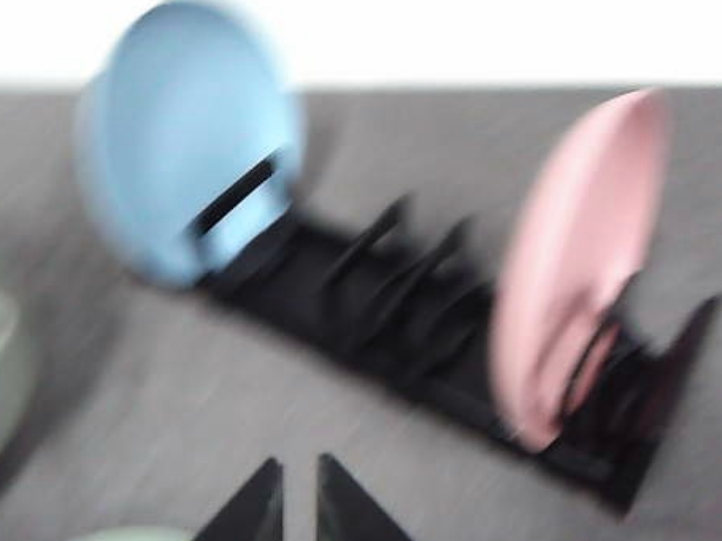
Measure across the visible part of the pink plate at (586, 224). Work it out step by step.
True span ≈ 18.8 cm
Edges: (507, 420), (641, 91)
Apparent span = √((641 − 507)² + (420 − 91)²) = 355 px
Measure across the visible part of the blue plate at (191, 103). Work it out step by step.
True span ≈ 17.8 cm
Edges: (110, 60), (264, 227)
Apparent span = √((264 − 110)² + (227 − 60)²) = 227 px
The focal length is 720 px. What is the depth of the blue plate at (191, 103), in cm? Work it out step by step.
Depth = focal length × true span / apparent span = 720 × 17.8 / 227 = 56.5 cm
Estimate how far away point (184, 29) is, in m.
0.529
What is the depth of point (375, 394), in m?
0.498
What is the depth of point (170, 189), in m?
0.552
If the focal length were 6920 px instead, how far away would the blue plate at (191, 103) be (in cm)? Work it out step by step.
Depth = focal length × true span / apparent span = 6920 × 17.8 / 227 = 542.6 cm
